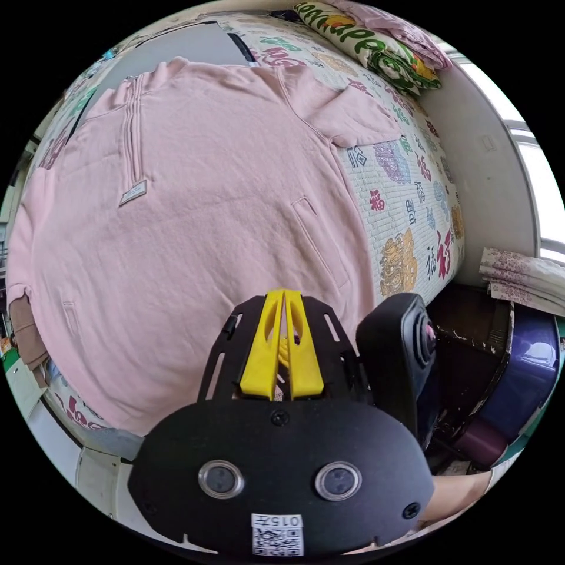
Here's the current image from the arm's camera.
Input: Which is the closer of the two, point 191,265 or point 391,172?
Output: Point 191,265.
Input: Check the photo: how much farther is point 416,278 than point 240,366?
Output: 274 millimetres.
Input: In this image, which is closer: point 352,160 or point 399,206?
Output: Point 352,160.
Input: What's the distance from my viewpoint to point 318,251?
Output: 201 millimetres.
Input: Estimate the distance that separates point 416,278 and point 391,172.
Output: 261 millimetres.
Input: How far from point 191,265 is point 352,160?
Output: 310 millimetres.
